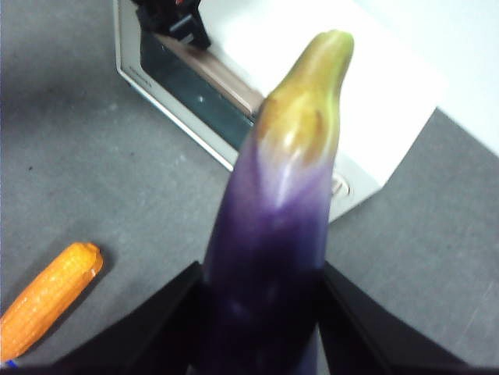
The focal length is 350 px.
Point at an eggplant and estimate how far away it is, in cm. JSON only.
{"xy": [277, 235], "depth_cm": 8.7}
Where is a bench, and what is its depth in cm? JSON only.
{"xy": [86, 180], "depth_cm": 45.4}
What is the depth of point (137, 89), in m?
0.511
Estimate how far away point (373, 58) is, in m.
0.409
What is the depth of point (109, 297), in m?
0.405
